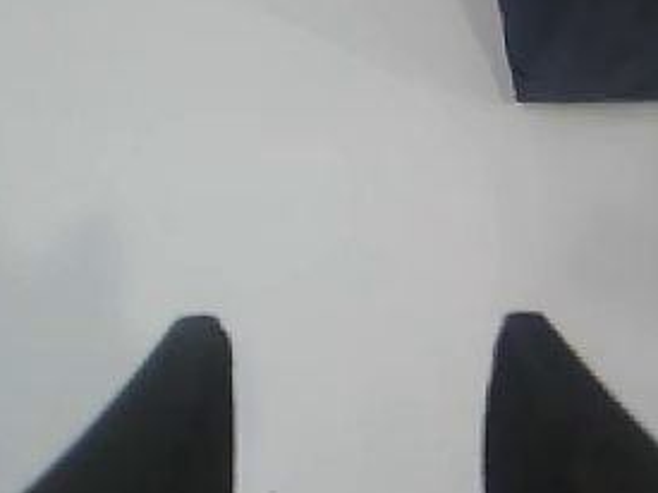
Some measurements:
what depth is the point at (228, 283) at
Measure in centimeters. 42.5cm.
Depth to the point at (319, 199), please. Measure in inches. 17.2in.
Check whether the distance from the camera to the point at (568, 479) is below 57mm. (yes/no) No.
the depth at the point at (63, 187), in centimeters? 44.3cm.
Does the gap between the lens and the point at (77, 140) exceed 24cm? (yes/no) Yes.
